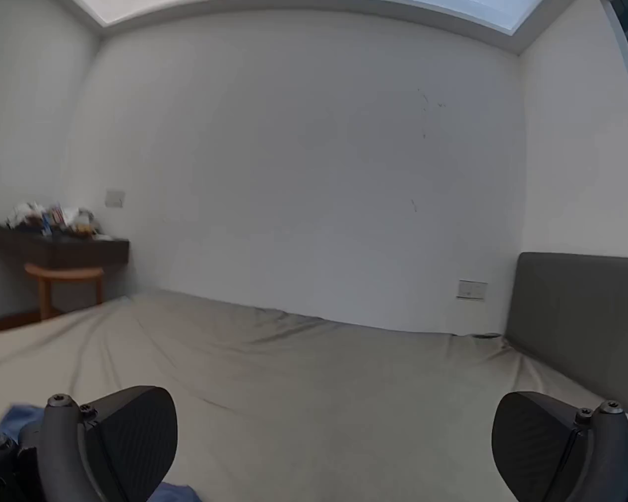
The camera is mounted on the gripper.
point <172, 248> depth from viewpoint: 1.50m.
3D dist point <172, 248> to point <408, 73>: 1.67m.
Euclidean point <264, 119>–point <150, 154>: 0.75m.
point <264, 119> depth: 1.43m.
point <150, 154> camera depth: 1.50m.
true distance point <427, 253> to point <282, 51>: 1.44m.
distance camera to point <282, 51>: 1.41m.
